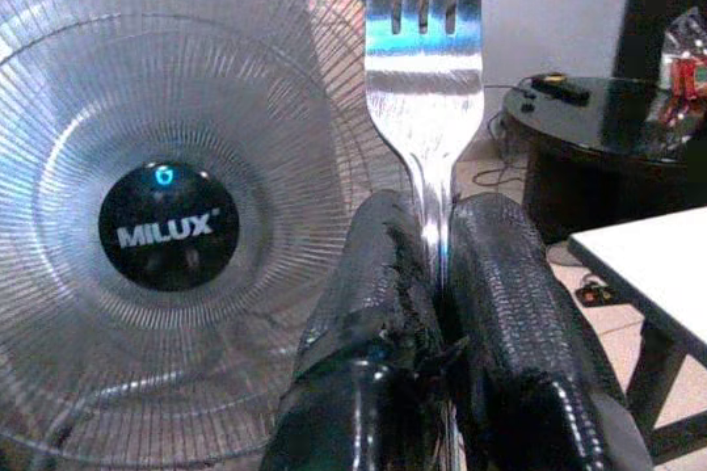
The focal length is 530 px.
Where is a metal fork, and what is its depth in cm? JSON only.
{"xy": [424, 74], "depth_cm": 11.3}
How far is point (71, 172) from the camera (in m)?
0.314
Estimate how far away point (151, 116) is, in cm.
32.1
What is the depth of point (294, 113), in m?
0.350
